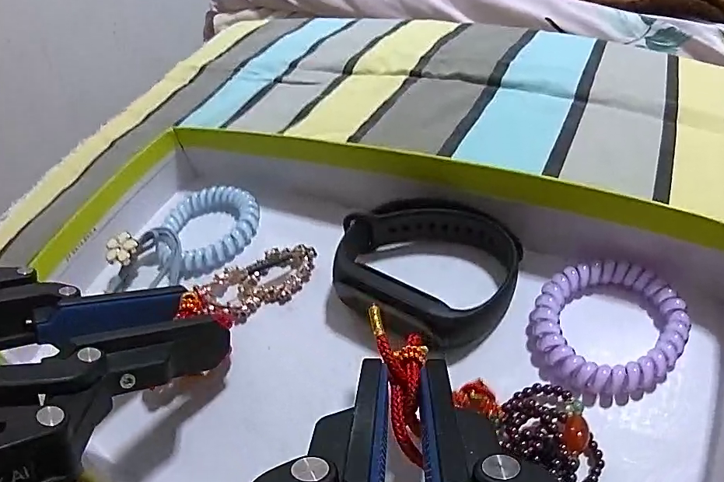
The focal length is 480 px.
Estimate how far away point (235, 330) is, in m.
0.173
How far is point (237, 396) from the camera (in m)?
0.154
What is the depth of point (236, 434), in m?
0.144
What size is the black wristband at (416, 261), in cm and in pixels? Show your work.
Actual size ≈ 6.4 cm
Edge pixels: (343, 232), (510, 299)
Apparent size = √((510 - 343)² + (299 - 232)²) = 180 px
